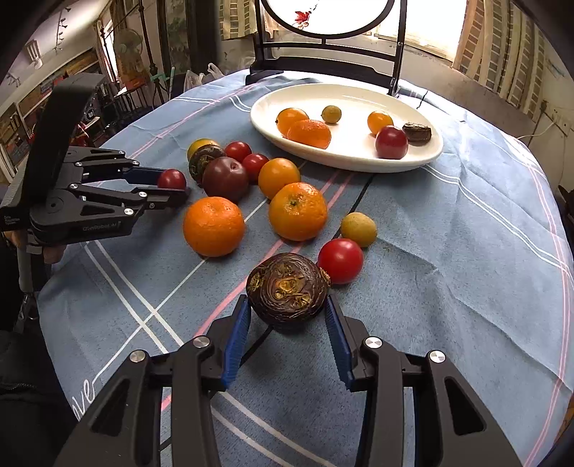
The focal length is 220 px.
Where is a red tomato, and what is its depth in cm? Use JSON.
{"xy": [339, 258], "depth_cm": 13.4}
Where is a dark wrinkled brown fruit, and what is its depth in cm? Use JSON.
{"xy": [287, 287], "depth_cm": 11.1}
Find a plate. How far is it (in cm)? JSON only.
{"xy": [351, 148], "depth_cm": 23.3}
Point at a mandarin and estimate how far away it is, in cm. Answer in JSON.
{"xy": [214, 226], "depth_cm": 14.0}
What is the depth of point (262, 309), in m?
0.111
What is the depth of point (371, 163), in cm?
17.4
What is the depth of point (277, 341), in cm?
12.7
